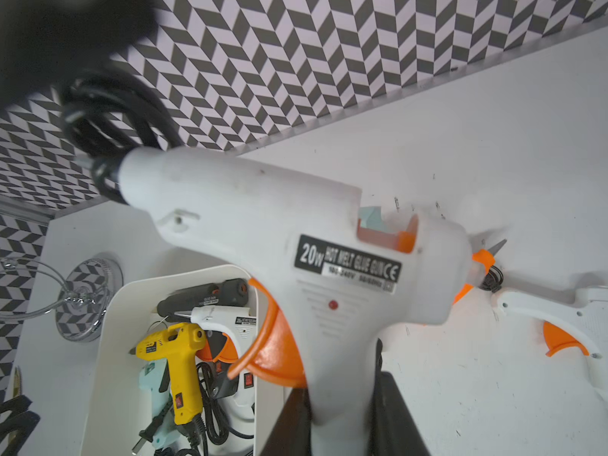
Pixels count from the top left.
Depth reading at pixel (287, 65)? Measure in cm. Around 43.1cm
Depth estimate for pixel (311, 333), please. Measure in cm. Around 6.9cm
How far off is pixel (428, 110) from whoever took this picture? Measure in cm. Around 44.9cm
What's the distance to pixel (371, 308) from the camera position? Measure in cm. Around 6.7cm
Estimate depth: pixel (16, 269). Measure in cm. Around 65.9cm
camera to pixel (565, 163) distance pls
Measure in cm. Around 35.3cm
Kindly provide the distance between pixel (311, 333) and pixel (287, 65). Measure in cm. Around 45.9cm
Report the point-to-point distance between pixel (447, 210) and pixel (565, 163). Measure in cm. Around 16.5cm
